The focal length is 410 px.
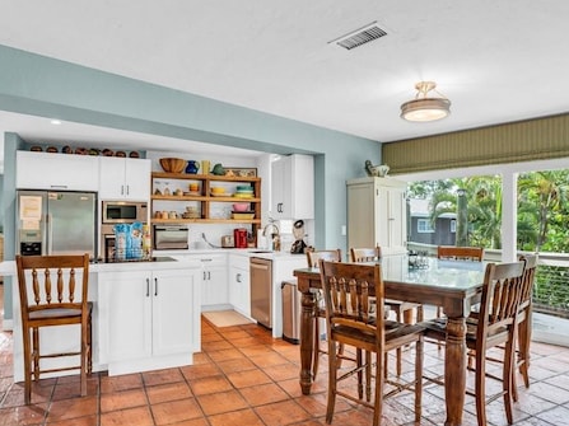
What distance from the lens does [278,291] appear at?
445 cm

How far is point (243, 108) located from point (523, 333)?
3.12 m

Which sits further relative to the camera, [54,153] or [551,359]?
[54,153]

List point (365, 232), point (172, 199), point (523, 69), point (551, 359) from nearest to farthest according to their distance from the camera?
point (523, 69) < point (551, 359) < point (365, 232) < point (172, 199)

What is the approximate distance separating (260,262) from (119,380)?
202 centimetres

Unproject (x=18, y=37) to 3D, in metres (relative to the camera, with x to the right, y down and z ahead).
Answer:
(-1.69, -1.12, 2.65)

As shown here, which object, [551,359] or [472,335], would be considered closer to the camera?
[472,335]

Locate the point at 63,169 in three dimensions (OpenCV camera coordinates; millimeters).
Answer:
(-2805, -544, 5208)

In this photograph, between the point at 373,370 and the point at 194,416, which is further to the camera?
the point at 373,370

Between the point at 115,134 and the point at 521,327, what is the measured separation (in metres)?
4.67

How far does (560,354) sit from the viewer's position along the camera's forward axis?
3.85m

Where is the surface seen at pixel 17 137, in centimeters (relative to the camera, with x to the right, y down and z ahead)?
(-326, -91, 502)

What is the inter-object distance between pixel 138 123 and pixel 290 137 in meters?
1.67

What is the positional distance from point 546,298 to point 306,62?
3619 mm

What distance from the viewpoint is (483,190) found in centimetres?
486

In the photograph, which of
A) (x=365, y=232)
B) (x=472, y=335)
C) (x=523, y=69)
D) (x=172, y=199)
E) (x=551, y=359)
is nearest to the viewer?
(x=472, y=335)

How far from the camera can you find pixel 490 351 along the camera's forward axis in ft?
13.0

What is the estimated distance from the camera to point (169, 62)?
3.04 m

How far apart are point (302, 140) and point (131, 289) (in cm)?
248

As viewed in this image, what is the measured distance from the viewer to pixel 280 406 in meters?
2.70

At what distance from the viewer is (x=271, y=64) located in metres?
3.06

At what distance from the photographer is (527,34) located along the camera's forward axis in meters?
2.55

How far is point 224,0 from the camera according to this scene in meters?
2.23
